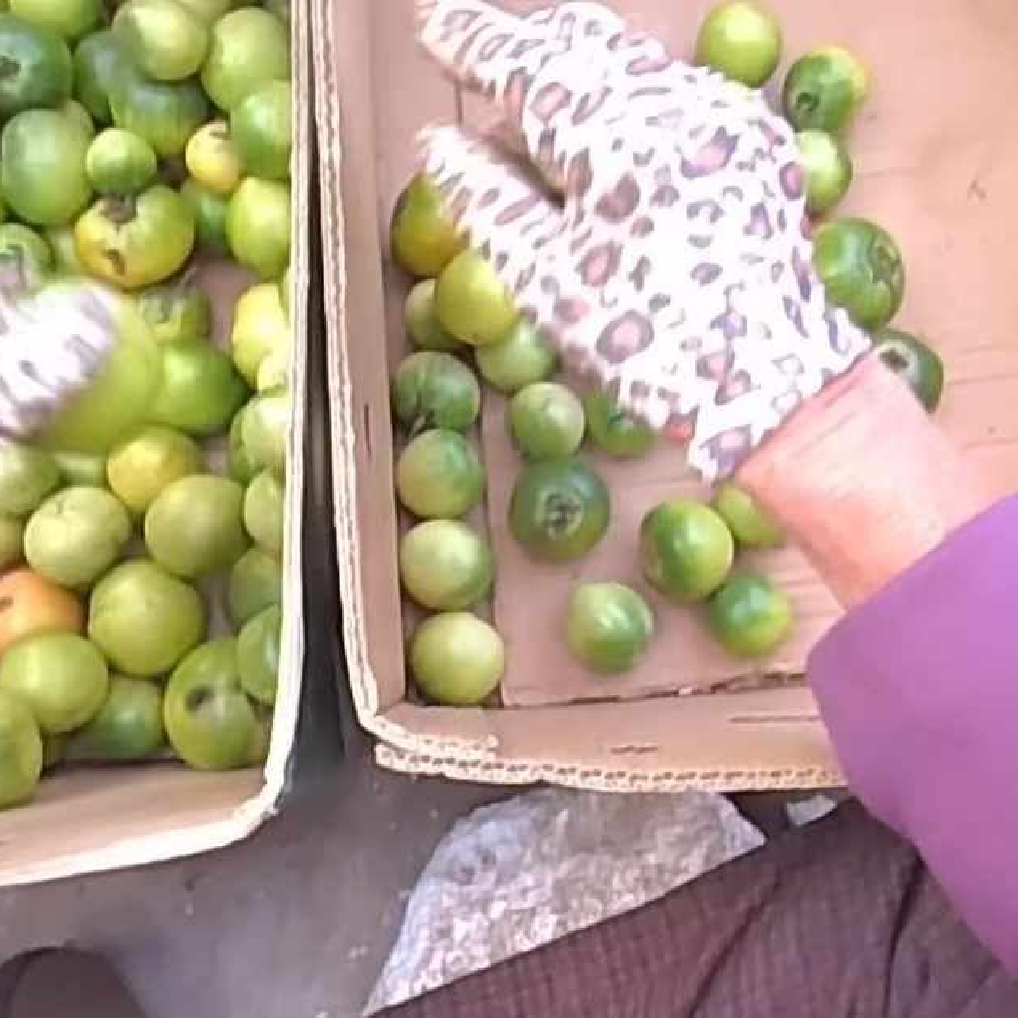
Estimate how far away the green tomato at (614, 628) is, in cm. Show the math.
Opposite edges: (607, 581), (607, 675)
Real span ~ 4.0 cm
Apparent span = 675 - 581 = 94 px
Focal length ~ 1170 px
Distance = focal length * real span / apparent span = 1170 * 4.0 / 94 = 49.8 cm
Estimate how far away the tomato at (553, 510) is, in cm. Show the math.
Opposite edges: (559, 459), (559, 563)
Real span ~ 4.5 cm
Apparent span = 563 - 459 = 104 px
Distance = focal length * real span / apparent span = 1170 * 4.5 / 104 = 50.6 cm
